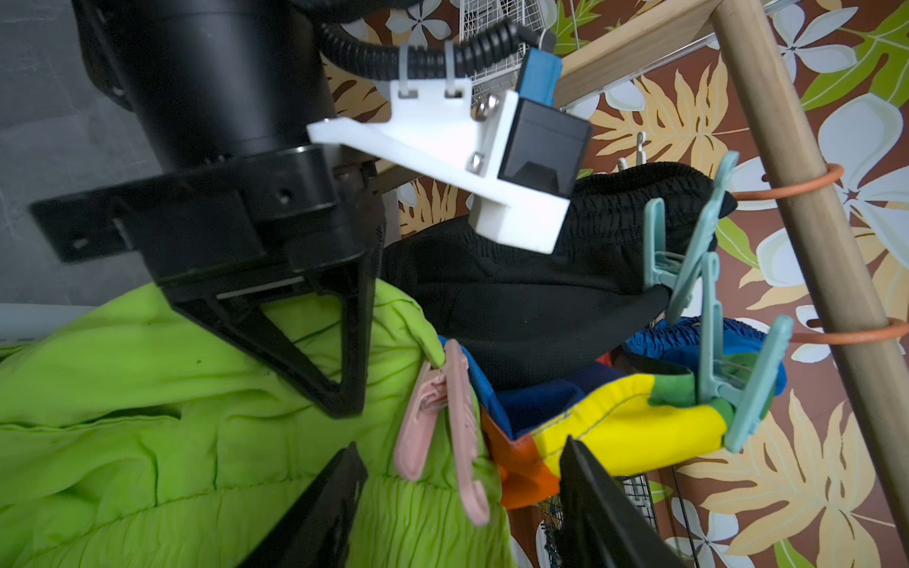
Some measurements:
(1) Project the fingertip-to-pale pink clothespin at (465, 422) vector onto the approach axis: how long is it?
Solution: 0.012 m.
(2) Which one, up or down in the camera frame, makes the tool point straight at the mint-teal clothespins at (701, 235)?
a: down b: up
Solution: b
(3) Would you say the colour-blocked shorts at (630, 417) is left or right of the gripper?
a: left b: right
Solution: b
(4) From the gripper's perspective, how far above or below its aim is the round rail at (820, 256)?
Solution: 0.004 m up.
(5) I'm trying to aim at the pale pink clothespin at (465, 422) — tell me the sideways and up/down shift.
Solution: 0.001 m to the left; 0.003 m up.
